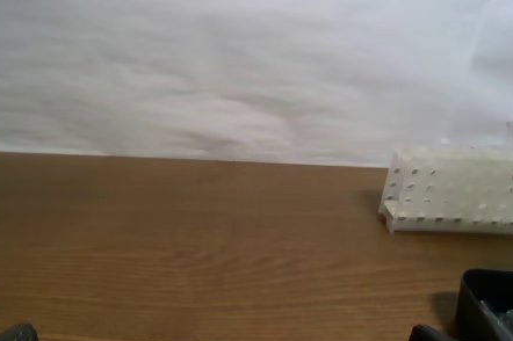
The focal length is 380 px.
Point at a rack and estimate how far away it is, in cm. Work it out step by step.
Pixel: (471, 191)
Edge pixels: (472, 231), (474, 149)
Span in pixels = √((474 - 472)² + (231 - 149)²) = 82 px
Actual span ≈ 9.9 cm
Distance from the camera = focal length · actual span / span in pixels = 380 · 9.9 / 82 = 45.9 cm
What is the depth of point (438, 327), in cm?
32.8
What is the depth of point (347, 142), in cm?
60.8
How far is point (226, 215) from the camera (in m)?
0.49
